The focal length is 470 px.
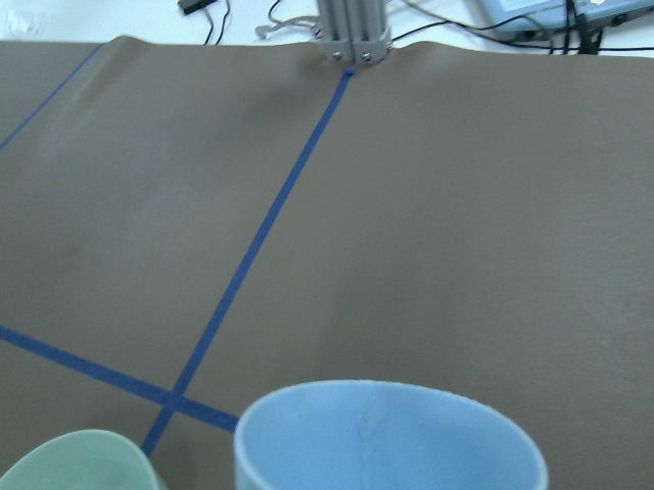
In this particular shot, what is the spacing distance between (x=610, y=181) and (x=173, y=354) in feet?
1.150

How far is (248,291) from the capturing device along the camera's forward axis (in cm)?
36.5

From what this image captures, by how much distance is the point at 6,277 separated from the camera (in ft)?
1.416

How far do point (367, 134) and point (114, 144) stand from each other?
11.10 inches

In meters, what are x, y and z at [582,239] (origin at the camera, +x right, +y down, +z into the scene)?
(0.180, -0.003, 0.331)

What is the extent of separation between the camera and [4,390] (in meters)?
0.359

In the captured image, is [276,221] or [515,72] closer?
[276,221]

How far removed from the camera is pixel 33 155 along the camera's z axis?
0.540 metres

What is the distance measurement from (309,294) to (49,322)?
22.1cm

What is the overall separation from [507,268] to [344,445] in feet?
0.688

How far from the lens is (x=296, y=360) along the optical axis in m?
0.323

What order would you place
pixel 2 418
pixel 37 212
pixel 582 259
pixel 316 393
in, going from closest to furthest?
pixel 316 393, pixel 582 259, pixel 2 418, pixel 37 212

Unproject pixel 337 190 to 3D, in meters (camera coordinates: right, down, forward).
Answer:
(0.009, -0.046, 0.408)

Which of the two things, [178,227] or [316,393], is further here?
[178,227]

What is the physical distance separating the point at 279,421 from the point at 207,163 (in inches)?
13.75

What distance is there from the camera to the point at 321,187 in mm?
414

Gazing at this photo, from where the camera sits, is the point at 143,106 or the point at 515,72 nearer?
the point at 515,72

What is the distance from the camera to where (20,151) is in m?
0.550

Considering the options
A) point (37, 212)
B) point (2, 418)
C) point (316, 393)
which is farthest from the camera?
point (37, 212)

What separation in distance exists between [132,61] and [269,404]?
592 mm

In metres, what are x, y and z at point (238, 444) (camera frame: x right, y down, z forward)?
(-0.027, 0.061, 0.144)

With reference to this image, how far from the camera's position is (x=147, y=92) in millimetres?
567

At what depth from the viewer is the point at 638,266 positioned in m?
0.310
